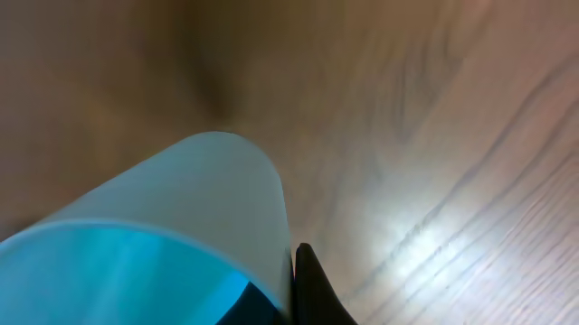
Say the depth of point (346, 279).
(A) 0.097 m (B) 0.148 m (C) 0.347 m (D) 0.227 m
D
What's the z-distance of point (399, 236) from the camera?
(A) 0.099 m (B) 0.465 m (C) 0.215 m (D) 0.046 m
C
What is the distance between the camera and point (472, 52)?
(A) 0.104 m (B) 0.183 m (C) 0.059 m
B
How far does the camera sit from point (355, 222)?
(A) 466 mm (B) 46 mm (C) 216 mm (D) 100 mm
C
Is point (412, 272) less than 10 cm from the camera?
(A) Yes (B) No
B
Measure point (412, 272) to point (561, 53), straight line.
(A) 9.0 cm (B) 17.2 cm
B
